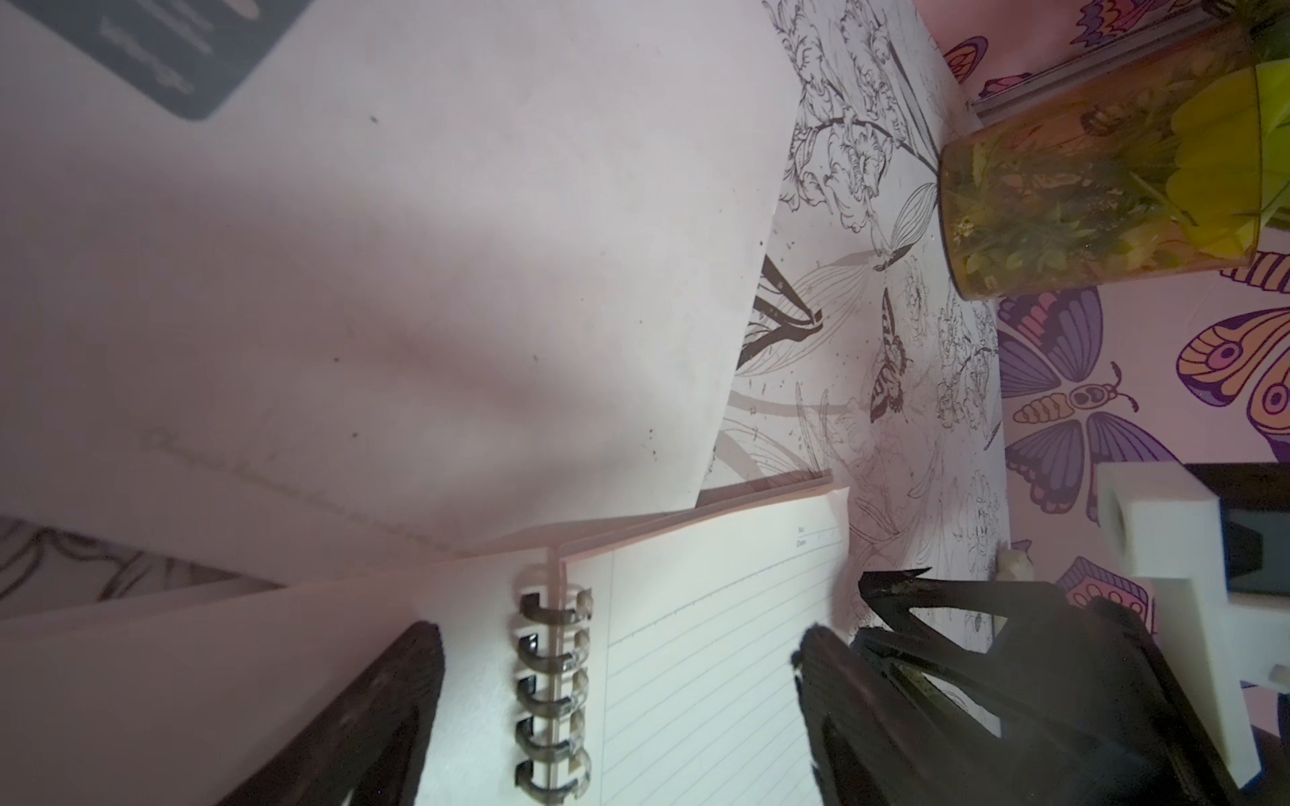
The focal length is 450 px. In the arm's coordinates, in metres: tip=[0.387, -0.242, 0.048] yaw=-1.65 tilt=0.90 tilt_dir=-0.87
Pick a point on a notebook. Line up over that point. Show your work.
Notebook: pixel (158, 703)
Going straight down, the gripper lands at: (567, 623)
Gap right in the image ≈ -0.070 m
Gap up in the image ≈ 0.003 m
Image right, in the arm's axes = (cos(yaw), sin(yaw)) = (cos(-1.65), sin(-1.65)) = (-0.079, -0.997)
Image up, in the arm's axes = (-sin(yaw), cos(yaw)) = (0.997, -0.079)
Move = gap right × image right + gap up × image up = -0.070 × (-0.079, -0.997) + 0.003 × (0.997, -0.079) = (0.009, 0.070) m
Goal = tip + move = (0.387, -0.242) + (0.009, 0.070) = (0.396, -0.172) m
Distance to move = √(0.009² + 0.070²) = 0.071 m
Already lined up (within 0.02 m)? 0.071 ≥ 0.02, so no
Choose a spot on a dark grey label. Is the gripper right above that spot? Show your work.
Dark grey label: pixel (185, 48)
Going straight down, the gripper lands at: (567, 623)
Gap right in the image ≈ -0.075 m
Gap up in the image ≈ 0.101 m
Image right, in the arm's axes = (cos(yaw), sin(yaw)) = (cos(-1.65), sin(-1.65)) = (-0.079, -0.997)
Image up, in the arm's axes = (-sin(yaw), cos(yaw)) = (0.997, -0.079)
Move = gap right × image right + gap up × image up = -0.075 × (-0.079, -0.997) + 0.101 × (0.997, -0.079) = (0.107, 0.067) m
Goal = tip + move = (0.387, -0.242) + (0.107, 0.067) = (0.494, -0.175) m
Distance to move = √(0.107² + 0.067²) = 0.126 m
Lined up (within 0.02 m)? 0.126 ≥ 0.02, so no
